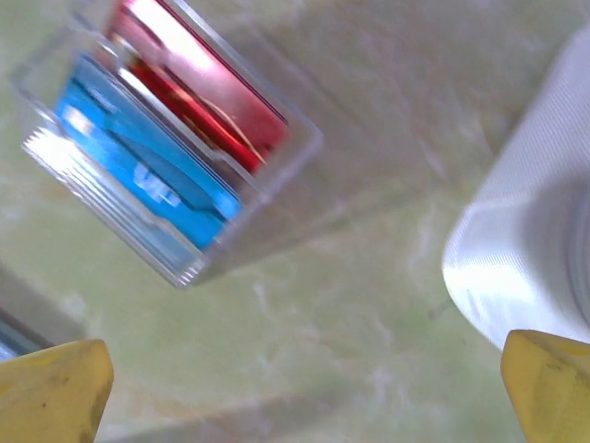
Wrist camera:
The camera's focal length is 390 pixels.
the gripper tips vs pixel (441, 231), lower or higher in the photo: Lower.
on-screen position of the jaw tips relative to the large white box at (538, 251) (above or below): Below.
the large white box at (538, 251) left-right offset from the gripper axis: Right 10.1 cm.
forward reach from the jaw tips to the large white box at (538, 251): 7.4 cm.
